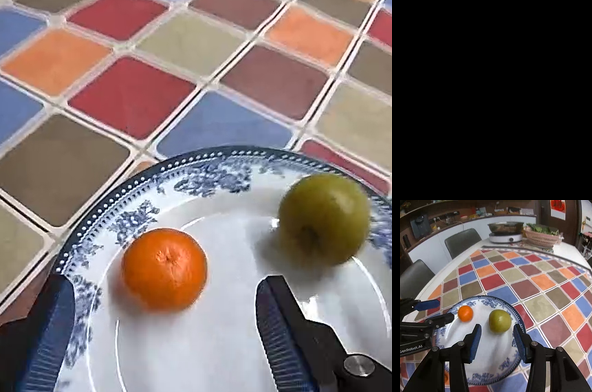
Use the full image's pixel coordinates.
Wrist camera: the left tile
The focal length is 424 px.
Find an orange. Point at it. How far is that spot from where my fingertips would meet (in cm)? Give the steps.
Where the fingertips would meet: at (164, 288), depth ≈ 13.1 cm
Orange: at (165, 279), depth ≈ 18.2 cm
Ahead = object depth − fingertip depth = 18.2 − 13.1 = 5.1 cm
Right of the fingertips ≈ 0.0 cm
Down from the fingertips ≈ 1.0 cm
Total distance = √(ahead² + right² + down²) = √(5.1² + 0.0² + 1.0²) = 5.2 cm
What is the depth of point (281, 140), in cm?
27.1
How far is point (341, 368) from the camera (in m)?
0.08
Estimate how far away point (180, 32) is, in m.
0.34
